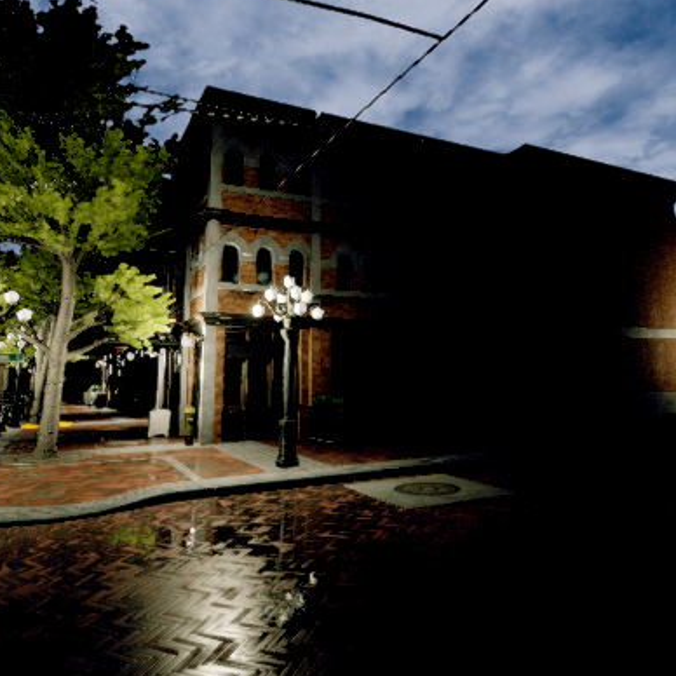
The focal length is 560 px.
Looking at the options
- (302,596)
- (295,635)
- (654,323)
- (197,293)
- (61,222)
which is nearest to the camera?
(295,635)

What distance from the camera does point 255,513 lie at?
803 centimetres

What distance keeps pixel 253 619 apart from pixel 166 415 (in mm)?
13572

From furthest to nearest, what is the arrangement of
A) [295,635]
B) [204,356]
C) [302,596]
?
[204,356], [302,596], [295,635]

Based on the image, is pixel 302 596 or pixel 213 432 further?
pixel 213 432

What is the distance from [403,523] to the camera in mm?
7255

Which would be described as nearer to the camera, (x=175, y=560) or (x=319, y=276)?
(x=175, y=560)

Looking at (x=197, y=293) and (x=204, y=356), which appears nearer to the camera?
(x=204, y=356)

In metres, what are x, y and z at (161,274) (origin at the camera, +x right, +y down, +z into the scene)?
(-8.45, -3.14, 27.13)

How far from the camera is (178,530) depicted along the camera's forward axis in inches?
285

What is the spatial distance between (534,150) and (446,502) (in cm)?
1676

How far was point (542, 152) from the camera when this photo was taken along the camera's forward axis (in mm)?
20794

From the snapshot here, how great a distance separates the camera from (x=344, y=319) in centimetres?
1666

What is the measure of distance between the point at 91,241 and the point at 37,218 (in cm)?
121

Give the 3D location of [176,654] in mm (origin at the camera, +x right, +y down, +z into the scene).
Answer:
(-1072, 2103, 4080)

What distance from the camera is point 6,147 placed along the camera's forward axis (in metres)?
12.8

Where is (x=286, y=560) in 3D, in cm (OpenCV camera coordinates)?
(-51, 222, 597)

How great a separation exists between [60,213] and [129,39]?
1340 cm

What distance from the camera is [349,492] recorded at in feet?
30.4

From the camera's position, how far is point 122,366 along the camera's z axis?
3034cm

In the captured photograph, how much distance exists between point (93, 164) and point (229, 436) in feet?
24.9

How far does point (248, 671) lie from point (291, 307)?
7.73 meters

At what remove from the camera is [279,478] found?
384 inches
